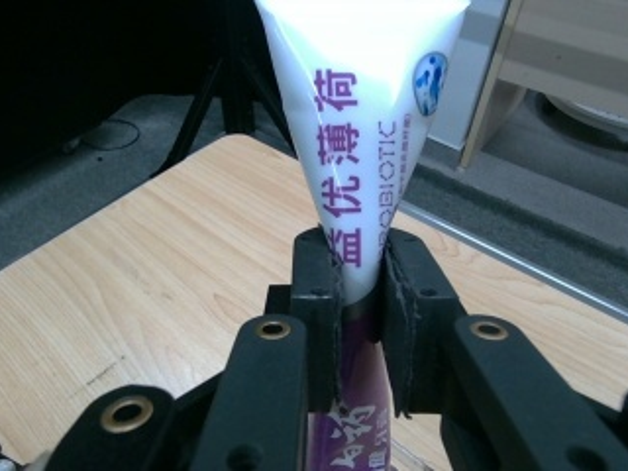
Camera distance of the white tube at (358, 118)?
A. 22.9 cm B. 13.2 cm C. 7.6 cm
C
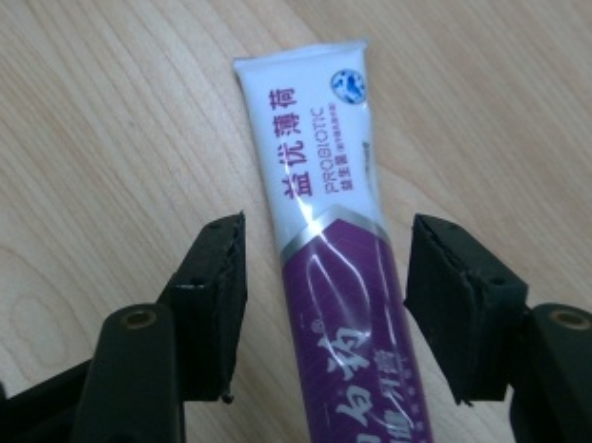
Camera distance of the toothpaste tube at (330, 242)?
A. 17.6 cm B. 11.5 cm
B
